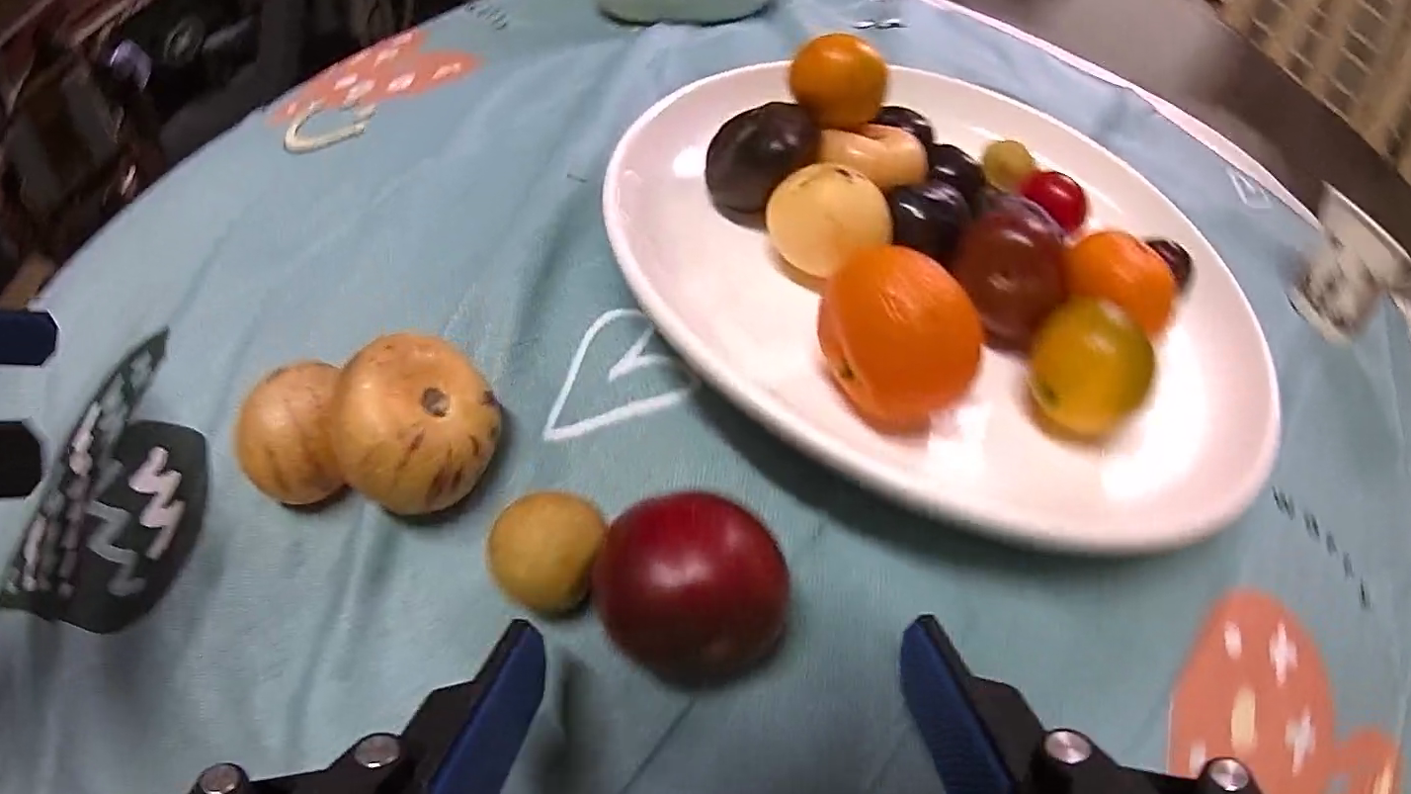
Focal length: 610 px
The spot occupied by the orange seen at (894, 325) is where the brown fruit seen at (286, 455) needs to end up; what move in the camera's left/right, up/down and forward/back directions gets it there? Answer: 15.2 centimeters to the right, 2.9 centimeters up, 0.6 centimeters forward
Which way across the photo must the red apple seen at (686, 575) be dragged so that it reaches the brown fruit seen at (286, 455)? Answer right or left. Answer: Left
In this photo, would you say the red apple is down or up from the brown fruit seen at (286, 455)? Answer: Down
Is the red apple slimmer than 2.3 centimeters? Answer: No
